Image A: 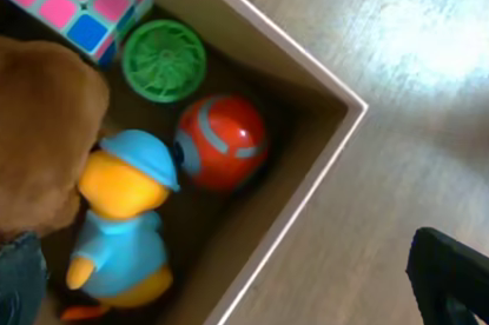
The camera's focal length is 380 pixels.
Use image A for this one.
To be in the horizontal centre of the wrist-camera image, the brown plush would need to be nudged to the right.
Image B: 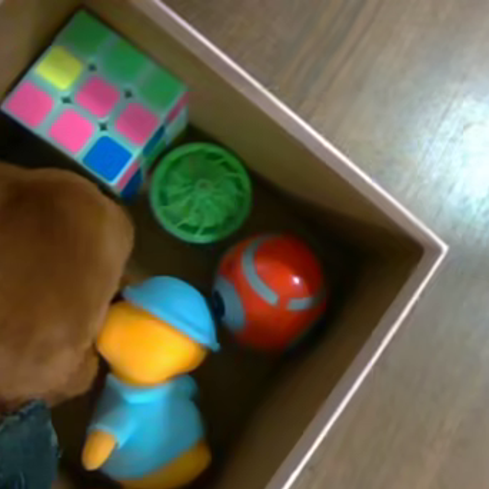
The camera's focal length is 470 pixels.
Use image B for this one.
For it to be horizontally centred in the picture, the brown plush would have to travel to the right.
